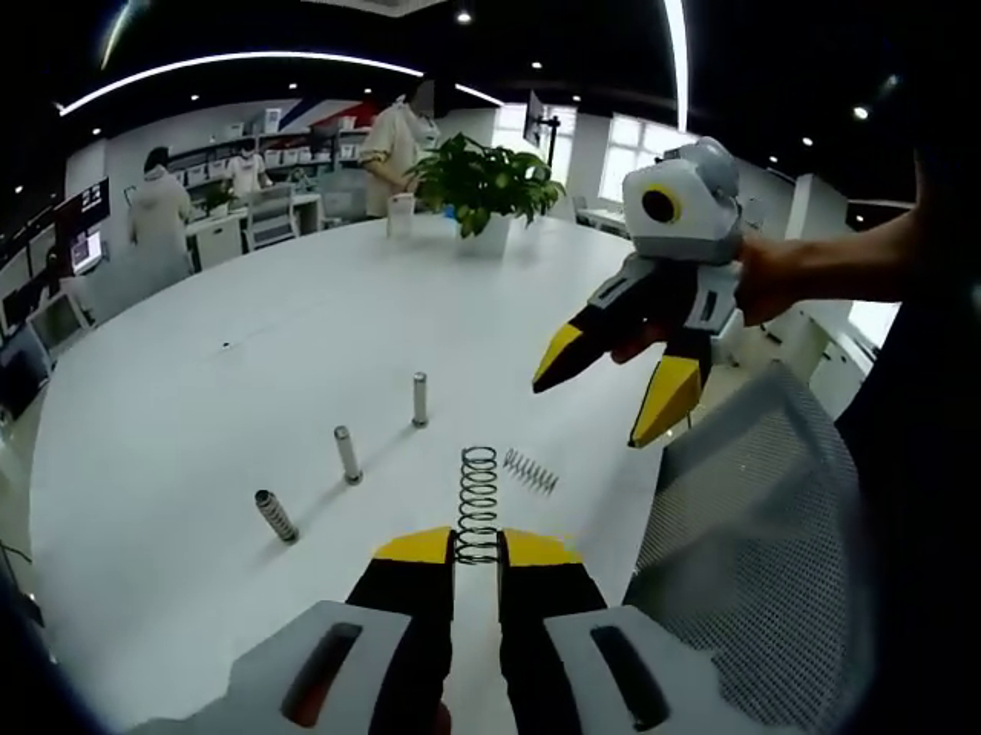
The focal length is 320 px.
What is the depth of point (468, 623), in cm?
17.1
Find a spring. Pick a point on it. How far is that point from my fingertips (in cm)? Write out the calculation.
Where the fingertips would meet: pixel (491, 533), depth ≈ 11.6 cm
Spring: pixel (518, 466), depth ≈ 28.8 cm
Ahead = object depth − fingertip depth = 28.8 − 11.6 = 17.2 cm
Right of the fingertips ≈ 3.0 cm
Down from the fingertips ≈ 1.8 cm
Straight-line distance = √(ahead² + right² + down²) = √(17.2² + 3.0² + 1.8²) = 17.6 cm
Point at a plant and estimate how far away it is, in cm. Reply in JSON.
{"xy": [482, 179], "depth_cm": 65.3}
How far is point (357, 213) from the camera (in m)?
2.20
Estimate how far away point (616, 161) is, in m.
4.11
